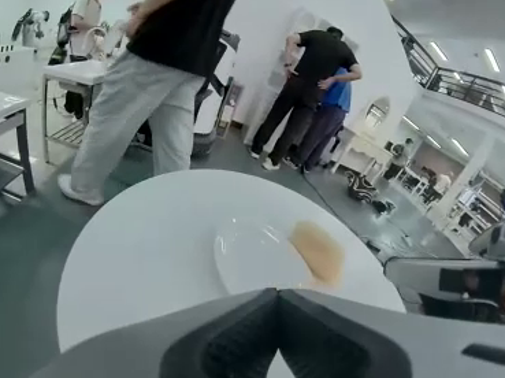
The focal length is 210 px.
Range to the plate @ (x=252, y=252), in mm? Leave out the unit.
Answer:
292
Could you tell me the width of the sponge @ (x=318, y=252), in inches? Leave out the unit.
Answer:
2
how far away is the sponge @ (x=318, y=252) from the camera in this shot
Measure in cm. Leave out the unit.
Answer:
30
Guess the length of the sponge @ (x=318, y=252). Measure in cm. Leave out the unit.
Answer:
11
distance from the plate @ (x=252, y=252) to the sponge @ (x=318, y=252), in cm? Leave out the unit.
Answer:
10
